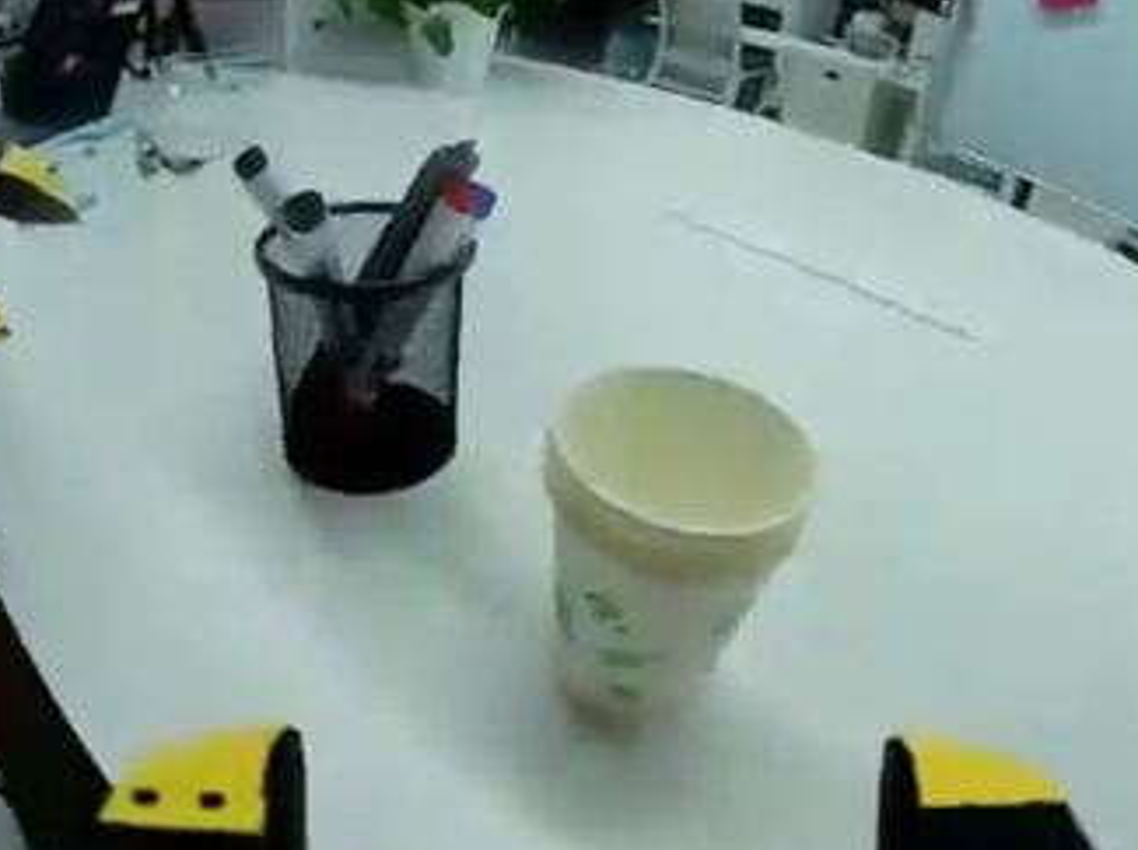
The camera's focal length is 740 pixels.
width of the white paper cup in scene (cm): 6.1
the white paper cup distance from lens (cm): 18.6
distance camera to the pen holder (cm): 26.2
